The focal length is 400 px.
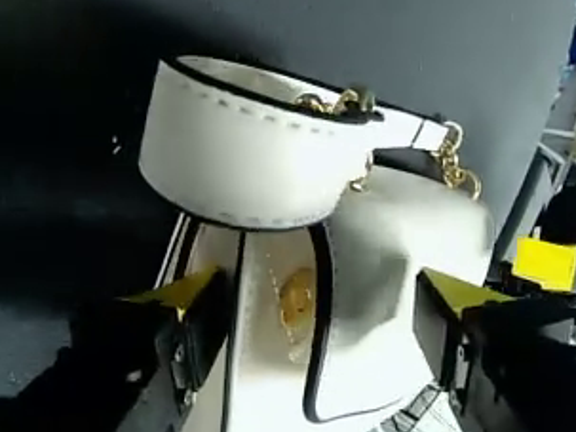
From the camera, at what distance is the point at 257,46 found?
0.10 m

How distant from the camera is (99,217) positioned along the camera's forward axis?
0.09 m

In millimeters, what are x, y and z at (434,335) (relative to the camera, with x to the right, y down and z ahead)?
(35, 31, 91)

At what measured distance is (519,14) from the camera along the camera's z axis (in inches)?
10.02

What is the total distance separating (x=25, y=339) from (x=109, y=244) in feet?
0.13

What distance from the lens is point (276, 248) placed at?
0.334 ft

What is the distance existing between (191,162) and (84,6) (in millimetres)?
40

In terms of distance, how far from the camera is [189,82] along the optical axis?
0.218 feet

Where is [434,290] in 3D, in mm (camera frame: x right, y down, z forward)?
(36, 20, 96)

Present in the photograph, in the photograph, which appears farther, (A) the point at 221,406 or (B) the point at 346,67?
(B) the point at 346,67

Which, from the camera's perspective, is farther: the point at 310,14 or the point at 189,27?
the point at 310,14

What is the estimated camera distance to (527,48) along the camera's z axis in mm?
309

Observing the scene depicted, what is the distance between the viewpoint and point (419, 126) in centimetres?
18.7

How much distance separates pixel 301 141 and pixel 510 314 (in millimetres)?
55

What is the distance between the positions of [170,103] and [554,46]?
0.55m

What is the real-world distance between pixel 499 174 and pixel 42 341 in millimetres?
441

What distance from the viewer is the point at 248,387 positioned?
4.03 inches

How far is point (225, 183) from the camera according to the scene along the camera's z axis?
73 millimetres

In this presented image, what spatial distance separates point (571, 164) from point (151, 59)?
4628 mm

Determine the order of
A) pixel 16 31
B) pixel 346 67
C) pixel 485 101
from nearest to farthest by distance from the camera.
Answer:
1. pixel 16 31
2. pixel 346 67
3. pixel 485 101

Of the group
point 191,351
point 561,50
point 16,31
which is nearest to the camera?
point 16,31

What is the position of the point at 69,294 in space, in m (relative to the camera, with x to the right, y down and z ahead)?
(-0.059, 0.024, 0.097)

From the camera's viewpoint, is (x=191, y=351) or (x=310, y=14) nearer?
(x=191, y=351)
